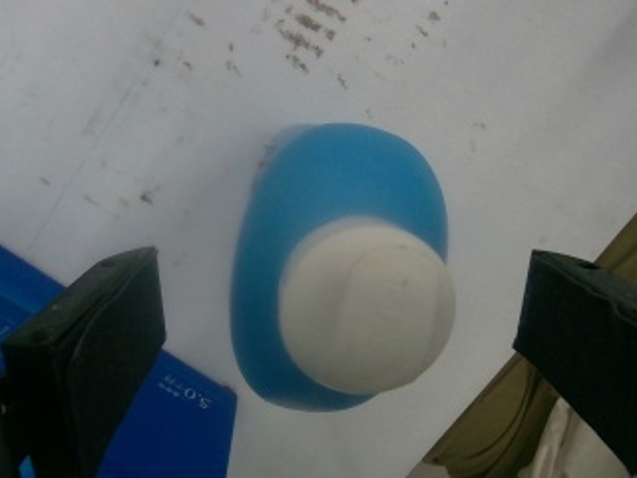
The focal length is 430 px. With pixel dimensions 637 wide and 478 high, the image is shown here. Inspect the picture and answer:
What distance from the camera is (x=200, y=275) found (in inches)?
10.38

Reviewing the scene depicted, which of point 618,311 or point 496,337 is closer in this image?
point 618,311

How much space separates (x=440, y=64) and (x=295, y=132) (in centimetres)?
9.3

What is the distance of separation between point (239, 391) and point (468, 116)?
226mm

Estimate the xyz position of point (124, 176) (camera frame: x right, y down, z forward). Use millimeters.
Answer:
(-113, -37, 246)

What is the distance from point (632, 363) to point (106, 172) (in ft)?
0.83

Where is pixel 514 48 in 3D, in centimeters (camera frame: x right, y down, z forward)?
(11.5, -11.2, 25.8)

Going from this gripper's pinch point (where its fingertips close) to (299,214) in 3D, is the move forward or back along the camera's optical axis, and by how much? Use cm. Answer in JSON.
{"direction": "back", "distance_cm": 2.3}

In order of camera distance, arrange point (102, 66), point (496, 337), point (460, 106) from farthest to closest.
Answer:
1. point (496, 337)
2. point (460, 106)
3. point (102, 66)

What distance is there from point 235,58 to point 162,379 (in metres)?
0.19

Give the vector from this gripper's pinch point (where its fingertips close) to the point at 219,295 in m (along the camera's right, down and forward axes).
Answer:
(-0.066, 0.028, 0.154)

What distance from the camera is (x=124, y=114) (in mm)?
239

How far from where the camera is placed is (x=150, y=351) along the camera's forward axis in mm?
92

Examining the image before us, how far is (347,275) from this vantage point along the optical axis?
72 mm

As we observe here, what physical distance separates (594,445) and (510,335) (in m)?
0.19

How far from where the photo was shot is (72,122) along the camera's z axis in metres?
0.24

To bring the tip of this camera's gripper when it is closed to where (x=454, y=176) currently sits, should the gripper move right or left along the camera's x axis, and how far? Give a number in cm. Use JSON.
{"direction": "right", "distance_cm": 8.0}

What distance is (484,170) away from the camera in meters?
0.27

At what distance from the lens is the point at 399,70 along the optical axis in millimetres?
252

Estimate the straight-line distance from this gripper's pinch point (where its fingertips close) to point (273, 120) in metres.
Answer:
0.16

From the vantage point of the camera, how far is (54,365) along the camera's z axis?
0.06m

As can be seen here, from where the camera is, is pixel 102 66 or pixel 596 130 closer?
pixel 102 66

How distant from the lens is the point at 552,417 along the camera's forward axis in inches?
16.79

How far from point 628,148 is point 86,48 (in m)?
0.33

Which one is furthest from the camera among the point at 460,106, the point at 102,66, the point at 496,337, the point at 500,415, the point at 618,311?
the point at 500,415

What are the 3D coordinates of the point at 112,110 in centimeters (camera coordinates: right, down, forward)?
(-11.6, -7.3, 23.8)

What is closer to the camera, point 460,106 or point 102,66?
point 102,66
